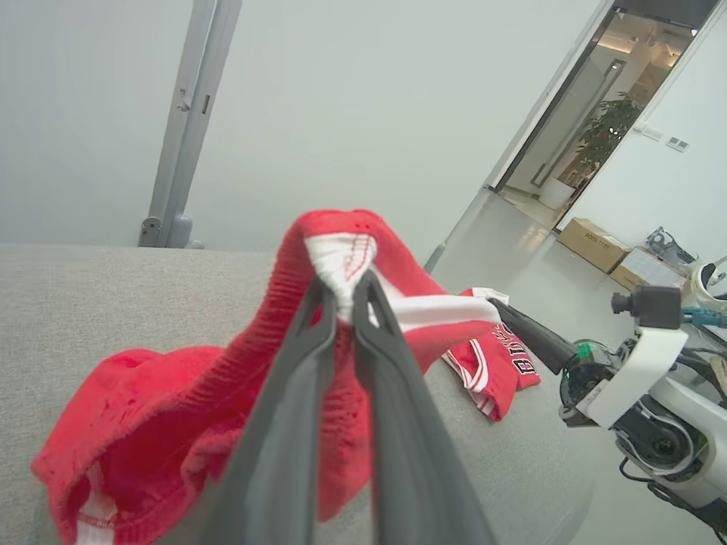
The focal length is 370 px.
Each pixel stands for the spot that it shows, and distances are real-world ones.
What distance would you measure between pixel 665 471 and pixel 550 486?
22.0 centimetres

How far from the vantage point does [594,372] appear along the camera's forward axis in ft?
0.999

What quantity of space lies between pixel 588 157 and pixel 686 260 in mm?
1531

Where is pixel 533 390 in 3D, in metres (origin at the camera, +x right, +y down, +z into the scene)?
(0.269, 0.187, 0.609)

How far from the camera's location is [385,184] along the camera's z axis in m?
1.060

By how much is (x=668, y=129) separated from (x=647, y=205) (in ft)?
2.168

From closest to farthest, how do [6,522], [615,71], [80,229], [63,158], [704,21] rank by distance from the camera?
[6,522] < [63,158] < [80,229] < [704,21] < [615,71]

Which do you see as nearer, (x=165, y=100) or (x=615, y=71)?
(x=165, y=100)

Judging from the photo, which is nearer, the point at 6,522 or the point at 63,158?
the point at 6,522

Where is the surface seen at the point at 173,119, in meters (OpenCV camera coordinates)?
(-0.346, -0.282, 0.634)

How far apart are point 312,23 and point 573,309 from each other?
2351 millimetres

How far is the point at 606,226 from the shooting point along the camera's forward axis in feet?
11.688

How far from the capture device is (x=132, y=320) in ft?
1.114

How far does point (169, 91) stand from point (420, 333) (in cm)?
67.7

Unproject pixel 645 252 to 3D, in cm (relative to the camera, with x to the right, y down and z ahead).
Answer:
(231.8, -16.8, 315.7)

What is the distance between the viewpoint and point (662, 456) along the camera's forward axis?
0.279 meters

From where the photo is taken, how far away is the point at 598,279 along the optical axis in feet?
10.604

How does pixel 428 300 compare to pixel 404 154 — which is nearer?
pixel 428 300

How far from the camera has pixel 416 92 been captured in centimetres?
91.4

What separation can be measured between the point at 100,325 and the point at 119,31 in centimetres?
47.5

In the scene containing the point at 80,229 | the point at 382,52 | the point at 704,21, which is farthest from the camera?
the point at 704,21

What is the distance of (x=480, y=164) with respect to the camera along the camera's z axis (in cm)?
124.0

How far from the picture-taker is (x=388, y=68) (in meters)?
0.828
